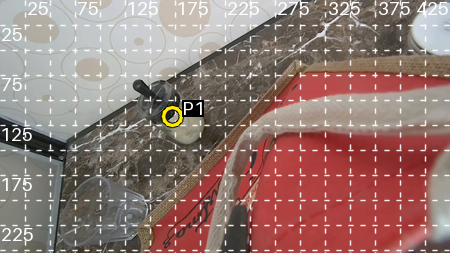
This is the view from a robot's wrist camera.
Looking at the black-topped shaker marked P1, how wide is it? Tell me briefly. Approximately 0.06 metres.
